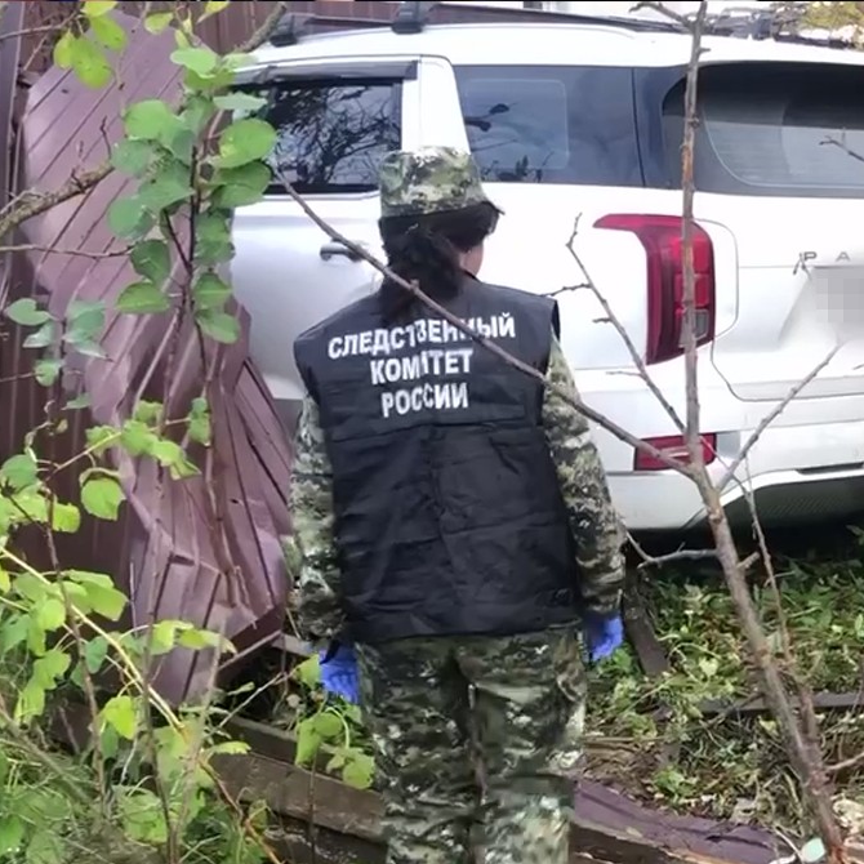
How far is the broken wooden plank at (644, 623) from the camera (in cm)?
403.9
